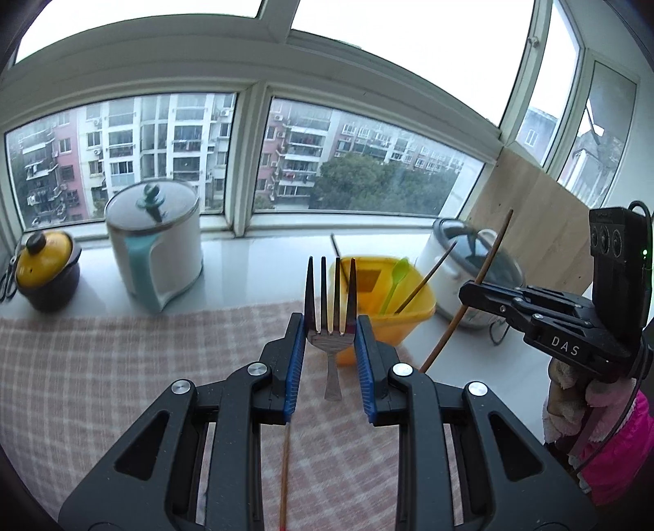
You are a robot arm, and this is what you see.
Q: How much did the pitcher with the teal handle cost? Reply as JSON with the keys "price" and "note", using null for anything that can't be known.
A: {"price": null, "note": "The photo does not show what the pitcher cost, so I can't tell."}
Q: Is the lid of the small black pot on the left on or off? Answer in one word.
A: On
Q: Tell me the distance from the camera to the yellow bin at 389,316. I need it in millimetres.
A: 281 millimeters
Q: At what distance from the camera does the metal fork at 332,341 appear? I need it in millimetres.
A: 115 millimeters
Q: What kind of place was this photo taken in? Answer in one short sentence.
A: It is indoors, at a counter beside wide windows that look out on apartment buildings.
